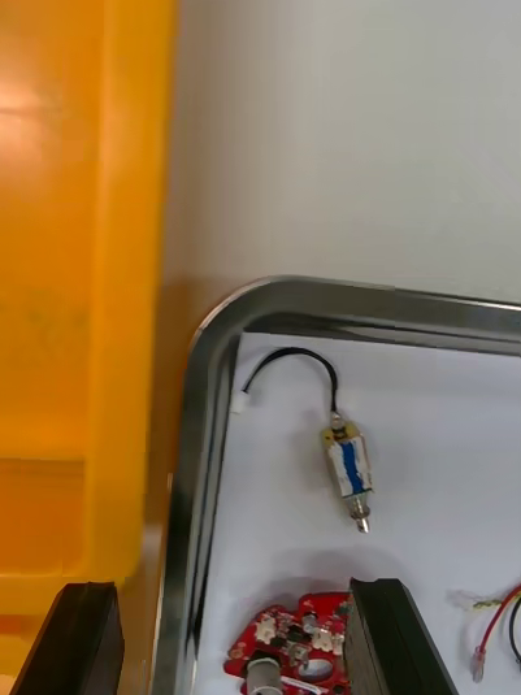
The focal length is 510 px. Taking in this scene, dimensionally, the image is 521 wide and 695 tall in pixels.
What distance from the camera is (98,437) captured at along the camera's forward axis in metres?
0.142

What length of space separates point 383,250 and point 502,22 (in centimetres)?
9.7

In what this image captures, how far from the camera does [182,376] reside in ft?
0.597

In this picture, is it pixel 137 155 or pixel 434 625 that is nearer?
pixel 137 155

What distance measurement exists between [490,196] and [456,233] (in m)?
0.020

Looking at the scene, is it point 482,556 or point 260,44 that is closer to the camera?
point 260,44

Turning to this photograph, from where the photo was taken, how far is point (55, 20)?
0.567 ft

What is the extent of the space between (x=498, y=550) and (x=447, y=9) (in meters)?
0.243

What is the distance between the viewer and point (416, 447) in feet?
0.775

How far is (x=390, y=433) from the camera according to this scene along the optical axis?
0.761 ft

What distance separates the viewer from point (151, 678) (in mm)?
209

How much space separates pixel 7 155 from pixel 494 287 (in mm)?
204

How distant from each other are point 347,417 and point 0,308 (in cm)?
14.9

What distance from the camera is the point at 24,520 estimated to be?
6.77 inches

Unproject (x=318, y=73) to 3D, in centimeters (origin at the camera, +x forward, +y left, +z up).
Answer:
(19.5, -2.2, 10.4)

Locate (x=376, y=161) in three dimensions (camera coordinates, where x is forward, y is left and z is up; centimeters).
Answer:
(20.6, -4.6, 7.4)

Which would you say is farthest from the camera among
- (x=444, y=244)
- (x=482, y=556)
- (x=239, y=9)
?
(x=482, y=556)

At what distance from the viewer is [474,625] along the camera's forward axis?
0.267 metres

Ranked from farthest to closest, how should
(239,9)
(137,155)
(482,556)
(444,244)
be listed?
(482,556)
(444,244)
(239,9)
(137,155)

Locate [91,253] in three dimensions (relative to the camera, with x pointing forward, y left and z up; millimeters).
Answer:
(192, 64, 36)

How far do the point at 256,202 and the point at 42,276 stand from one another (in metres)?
0.087

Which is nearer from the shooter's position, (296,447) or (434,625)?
(296,447)

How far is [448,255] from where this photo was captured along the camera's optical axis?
220 millimetres
